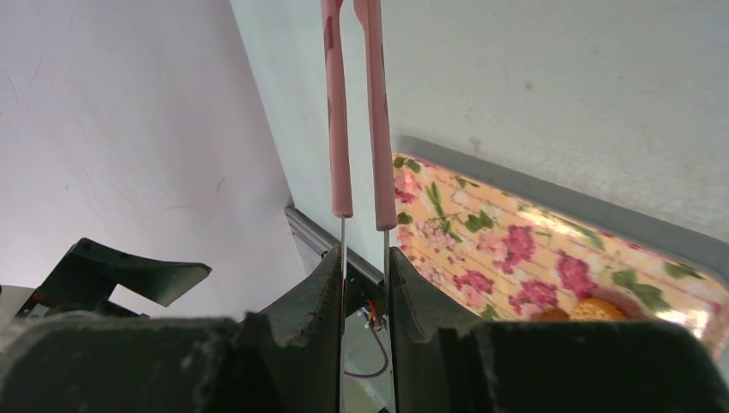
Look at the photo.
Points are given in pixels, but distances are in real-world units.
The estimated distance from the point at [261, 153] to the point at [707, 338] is 0.762 metres.
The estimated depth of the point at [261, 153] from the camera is 0.814 metres.
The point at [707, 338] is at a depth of 0.221 metres.
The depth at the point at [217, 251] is 0.835 metres.
